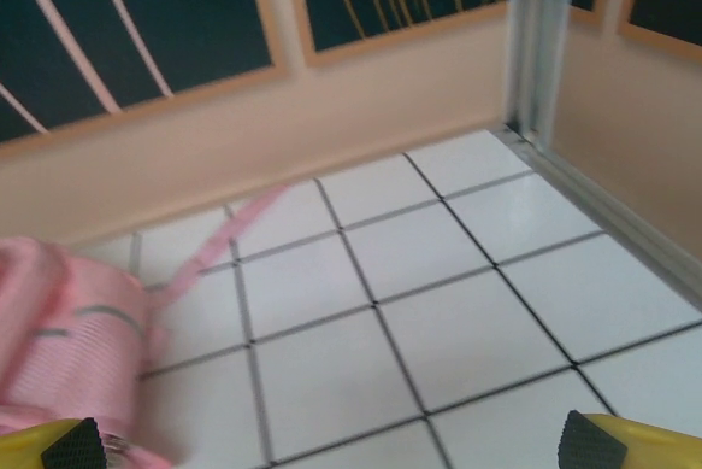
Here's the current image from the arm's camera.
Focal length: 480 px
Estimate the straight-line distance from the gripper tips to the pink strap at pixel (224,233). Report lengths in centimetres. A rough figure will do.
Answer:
39cm
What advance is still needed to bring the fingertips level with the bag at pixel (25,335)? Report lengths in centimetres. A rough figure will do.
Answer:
18cm
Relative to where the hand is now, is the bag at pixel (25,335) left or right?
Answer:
Left
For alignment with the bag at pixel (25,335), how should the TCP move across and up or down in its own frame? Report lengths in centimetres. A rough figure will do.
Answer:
Left: 19cm, down: 10cm
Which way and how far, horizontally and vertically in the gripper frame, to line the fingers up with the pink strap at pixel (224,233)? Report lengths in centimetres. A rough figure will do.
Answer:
Left: 10cm, down: 11cm
